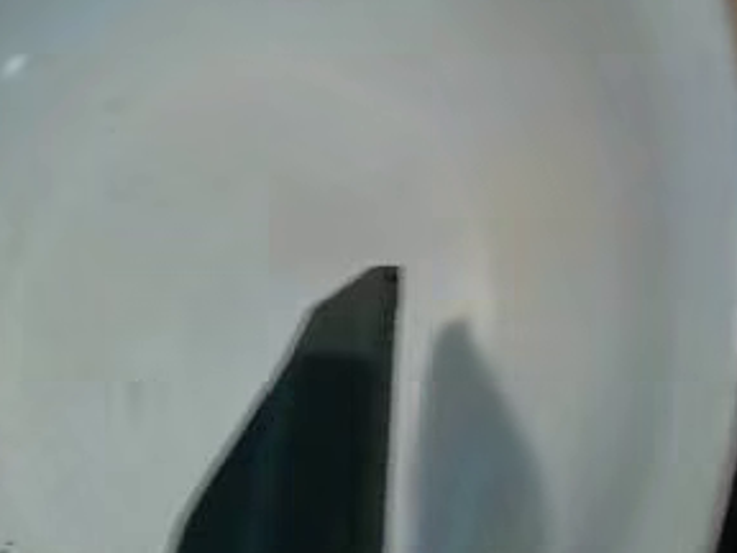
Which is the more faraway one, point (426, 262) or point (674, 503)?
point (426, 262)
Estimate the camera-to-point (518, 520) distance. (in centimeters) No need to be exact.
10 cm
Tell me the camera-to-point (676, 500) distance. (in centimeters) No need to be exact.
7 cm
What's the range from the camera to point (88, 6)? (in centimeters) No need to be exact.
14 cm
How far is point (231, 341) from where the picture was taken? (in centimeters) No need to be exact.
13 cm
